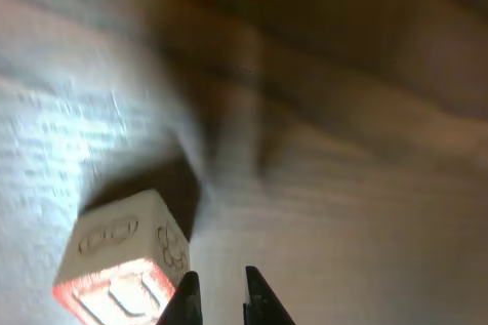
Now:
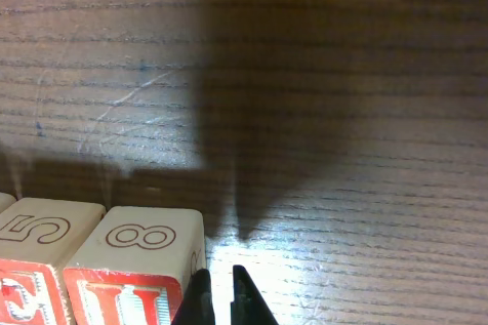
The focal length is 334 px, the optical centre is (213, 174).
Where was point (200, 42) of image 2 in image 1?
out of view
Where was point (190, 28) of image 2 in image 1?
out of view
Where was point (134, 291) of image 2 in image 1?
moved
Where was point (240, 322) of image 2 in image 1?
on the gripper
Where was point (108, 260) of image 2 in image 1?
moved
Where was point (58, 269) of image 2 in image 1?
moved
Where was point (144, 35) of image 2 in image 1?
out of view
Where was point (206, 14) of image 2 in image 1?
out of view
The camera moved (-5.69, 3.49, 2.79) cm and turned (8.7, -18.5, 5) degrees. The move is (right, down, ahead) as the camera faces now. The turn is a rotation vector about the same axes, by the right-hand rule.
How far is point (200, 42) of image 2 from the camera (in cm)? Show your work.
Same point in image 1: out of view, so can't triangulate
Depth: about 8.3 cm
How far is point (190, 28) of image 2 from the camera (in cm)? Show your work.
Same point in image 1: out of view, so can't triangulate
Depth: about 8.2 cm
